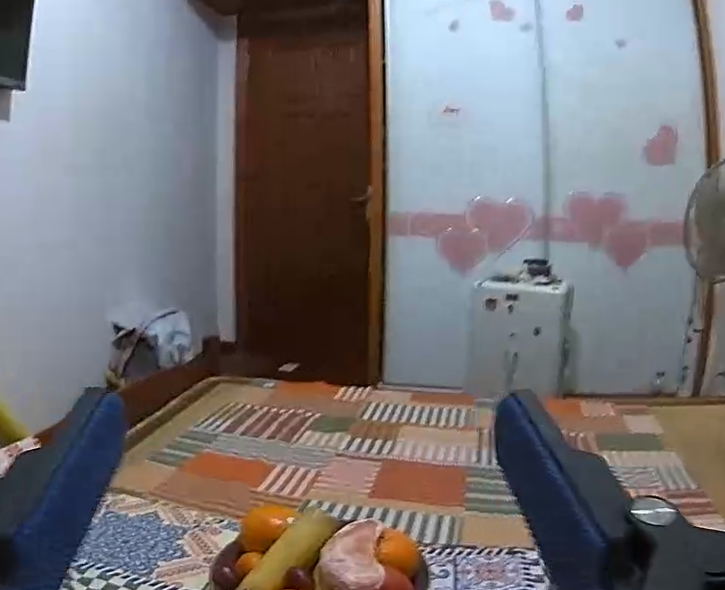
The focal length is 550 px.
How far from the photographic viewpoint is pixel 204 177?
2951 millimetres

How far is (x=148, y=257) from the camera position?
243.6cm

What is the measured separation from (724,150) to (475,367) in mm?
1466

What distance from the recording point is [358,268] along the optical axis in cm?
304.9

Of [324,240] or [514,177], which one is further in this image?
[324,240]

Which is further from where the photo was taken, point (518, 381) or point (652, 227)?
point (652, 227)

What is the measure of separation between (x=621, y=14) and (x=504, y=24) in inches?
21.90

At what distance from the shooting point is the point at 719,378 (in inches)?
78.94

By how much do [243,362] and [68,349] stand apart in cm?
137.2

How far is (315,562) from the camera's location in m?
0.44

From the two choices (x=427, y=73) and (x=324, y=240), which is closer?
(x=427, y=73)

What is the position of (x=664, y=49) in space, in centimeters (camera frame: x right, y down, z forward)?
(138.0, -105.2, 204.0)

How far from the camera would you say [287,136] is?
3.03m

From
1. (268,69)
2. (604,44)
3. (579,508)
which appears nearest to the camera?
(579,508)

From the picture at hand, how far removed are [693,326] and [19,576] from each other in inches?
89.93

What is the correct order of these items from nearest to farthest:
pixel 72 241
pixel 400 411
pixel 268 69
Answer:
1. pixel 400 411
2. pixel 72 241
3. pixel 268 69

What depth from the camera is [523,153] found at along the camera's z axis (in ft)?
7.39

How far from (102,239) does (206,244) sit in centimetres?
98.7

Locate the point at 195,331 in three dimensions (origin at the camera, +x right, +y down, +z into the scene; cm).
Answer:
(-91.1, 20.6, 295.1)

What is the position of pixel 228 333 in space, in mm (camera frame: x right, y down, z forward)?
(-801, 235, 3278)

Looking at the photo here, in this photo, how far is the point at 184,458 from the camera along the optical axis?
1135 millimetres

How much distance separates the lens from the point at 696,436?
1.21 meters

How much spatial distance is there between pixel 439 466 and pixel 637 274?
5.059ft
